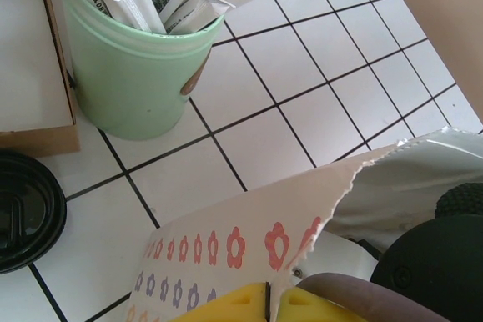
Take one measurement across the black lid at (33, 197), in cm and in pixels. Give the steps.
Actual size ≈ 7.7 cm
Opposite edges: (33, 159), (33, 261)
Size in pixels = 261 - 159 = 102 px
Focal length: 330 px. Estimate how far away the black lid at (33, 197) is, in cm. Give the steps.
Depth = focal length * actual size / size in pixels = 330 * 7.7 / 102 = 24.9 cm
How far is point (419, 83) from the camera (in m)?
0.562
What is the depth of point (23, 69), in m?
0.275
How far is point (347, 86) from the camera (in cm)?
48.2
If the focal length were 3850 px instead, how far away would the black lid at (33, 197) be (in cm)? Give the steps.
Depth = focal length * actual size / size in pixels = 3850 * 7.7 / 102 = 290.6 cm
